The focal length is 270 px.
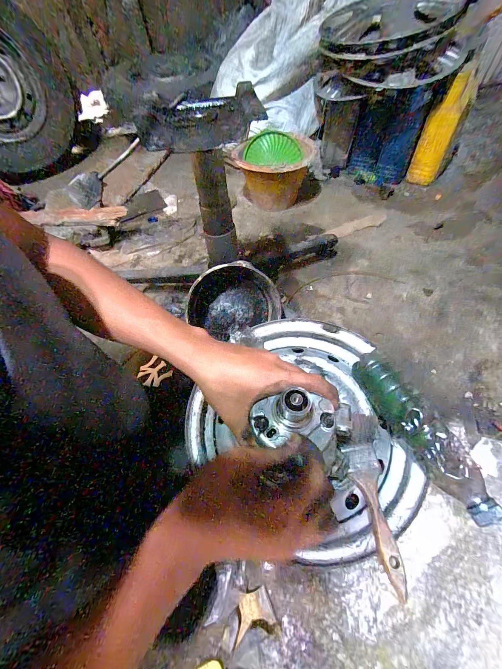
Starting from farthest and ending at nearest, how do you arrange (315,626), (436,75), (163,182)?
(163,182) → (436,75) → (315,626)

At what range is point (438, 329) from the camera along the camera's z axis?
652 mm

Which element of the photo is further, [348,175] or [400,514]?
[348,175]

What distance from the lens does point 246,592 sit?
16.65 inches

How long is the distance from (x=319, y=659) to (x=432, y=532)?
0.214 meters

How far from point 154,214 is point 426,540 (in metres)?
1.091

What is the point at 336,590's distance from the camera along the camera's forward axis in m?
0.376

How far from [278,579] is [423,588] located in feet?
0.675

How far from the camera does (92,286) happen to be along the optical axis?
0.300 metres

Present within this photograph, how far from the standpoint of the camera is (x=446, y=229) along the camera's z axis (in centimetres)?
84.3

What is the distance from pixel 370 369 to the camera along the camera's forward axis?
414 mm

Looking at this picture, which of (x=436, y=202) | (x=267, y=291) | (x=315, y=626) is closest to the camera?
(x=315, y=626)

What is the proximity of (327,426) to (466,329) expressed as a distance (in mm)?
573

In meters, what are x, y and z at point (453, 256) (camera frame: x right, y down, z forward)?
(0.588, -0.227, 0.784)

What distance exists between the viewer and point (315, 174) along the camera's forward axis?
107.9 cm

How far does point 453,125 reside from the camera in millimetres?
889

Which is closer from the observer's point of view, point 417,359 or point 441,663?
point 441,663

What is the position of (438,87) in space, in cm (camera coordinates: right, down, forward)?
(55.4, -73.0, 79.5)

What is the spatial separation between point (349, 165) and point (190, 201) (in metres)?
0.648

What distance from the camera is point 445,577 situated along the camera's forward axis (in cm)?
34.8

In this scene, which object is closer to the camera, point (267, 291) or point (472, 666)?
point (472, 666)

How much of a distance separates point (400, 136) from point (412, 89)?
0.155m

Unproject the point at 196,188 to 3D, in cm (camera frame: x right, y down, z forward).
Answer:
(-20.9, -56.2, 103.7)
